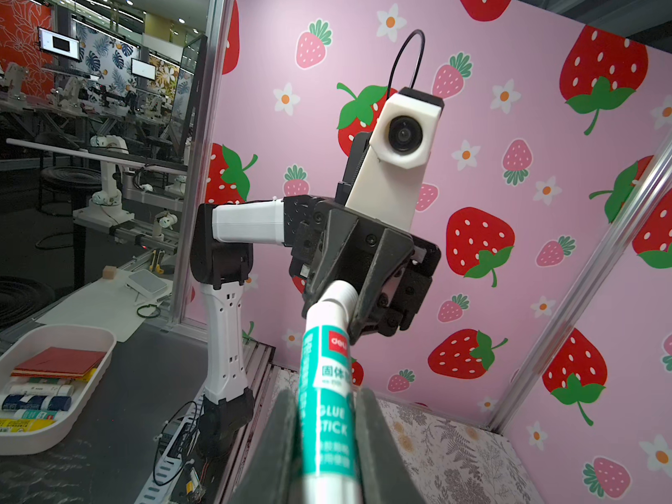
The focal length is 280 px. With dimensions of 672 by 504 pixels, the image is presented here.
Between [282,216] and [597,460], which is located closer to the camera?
[282,216]

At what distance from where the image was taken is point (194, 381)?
646 millimetres

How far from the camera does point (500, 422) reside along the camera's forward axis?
0.875 m

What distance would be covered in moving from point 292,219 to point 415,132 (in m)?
0.221

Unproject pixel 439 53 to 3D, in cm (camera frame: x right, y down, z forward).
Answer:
(21.6, -38.5, 59.0)

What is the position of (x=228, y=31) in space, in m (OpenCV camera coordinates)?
(-0.231, -0.439, 0.585)

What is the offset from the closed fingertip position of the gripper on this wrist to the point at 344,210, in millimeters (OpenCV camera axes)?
(9, -76, 99)

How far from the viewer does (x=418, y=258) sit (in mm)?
190

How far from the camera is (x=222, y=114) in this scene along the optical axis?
0.637 meters

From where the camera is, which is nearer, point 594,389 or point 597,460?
point 597,460

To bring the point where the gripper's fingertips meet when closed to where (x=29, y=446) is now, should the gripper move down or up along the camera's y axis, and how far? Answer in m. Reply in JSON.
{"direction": "down", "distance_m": 0.231}

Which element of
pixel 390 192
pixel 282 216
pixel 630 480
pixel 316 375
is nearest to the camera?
pixel 316 375

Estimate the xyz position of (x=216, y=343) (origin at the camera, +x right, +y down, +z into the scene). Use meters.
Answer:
(-0.203, 0.145, 0.471)

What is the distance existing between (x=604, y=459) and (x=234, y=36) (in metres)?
1.140

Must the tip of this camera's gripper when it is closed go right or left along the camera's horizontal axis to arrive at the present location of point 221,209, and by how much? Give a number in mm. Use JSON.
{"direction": "left", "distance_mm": 176}

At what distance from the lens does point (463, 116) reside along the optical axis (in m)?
0.626

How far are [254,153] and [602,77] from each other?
75.5cm

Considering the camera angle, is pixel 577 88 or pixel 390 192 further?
pixel 577 88

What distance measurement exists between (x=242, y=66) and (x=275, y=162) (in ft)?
0.653

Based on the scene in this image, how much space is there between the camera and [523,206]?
0.687 meters

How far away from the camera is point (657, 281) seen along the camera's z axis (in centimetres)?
61.4

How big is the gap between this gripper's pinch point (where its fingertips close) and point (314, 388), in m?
0.019

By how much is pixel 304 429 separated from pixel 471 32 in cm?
73.7

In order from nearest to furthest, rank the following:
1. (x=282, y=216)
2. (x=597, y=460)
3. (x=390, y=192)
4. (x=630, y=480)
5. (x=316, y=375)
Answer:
(x=316, y=375)
(x=390, y=192)
(x=282, y=216)
(x=630, y=480)
(x=597, y=460)

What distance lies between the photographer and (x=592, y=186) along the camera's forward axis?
0.668 metres

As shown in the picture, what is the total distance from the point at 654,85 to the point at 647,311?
43.3 centimetres

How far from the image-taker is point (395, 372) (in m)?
0.860
